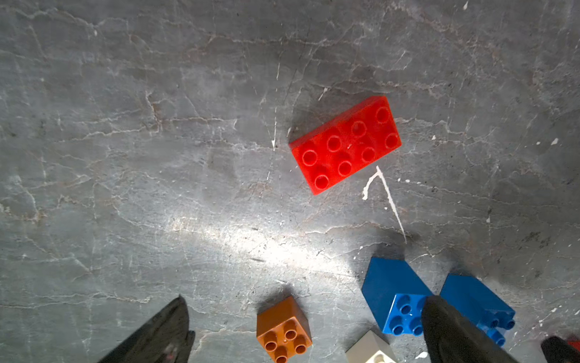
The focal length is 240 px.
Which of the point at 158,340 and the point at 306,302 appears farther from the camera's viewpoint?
the point at 306,302

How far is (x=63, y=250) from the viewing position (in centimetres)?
16.3

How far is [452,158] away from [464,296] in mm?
107

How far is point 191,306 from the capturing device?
18.6cm

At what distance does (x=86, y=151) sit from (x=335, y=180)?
145mm

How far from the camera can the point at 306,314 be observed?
0.658 feet

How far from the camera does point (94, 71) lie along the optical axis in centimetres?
13.7

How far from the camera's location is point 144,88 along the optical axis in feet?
0.464

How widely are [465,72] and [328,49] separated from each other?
0.097 meters

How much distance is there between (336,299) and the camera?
199 millimetres

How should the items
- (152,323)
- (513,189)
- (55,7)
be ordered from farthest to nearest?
1. (513,189)
2. (55,7)
3. (152,323)

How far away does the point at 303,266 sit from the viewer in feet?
0.612

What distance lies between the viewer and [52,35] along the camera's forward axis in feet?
0.429

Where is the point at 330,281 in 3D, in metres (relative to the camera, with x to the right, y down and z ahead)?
(0.033, 0.075, 0.193)

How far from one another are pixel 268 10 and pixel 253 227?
126mm

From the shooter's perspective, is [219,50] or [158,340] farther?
[219,50]

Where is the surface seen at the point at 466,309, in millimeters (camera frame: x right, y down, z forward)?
(141, 95, 183)

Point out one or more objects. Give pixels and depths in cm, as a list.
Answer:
- lego (344, 145): 14.3 cm
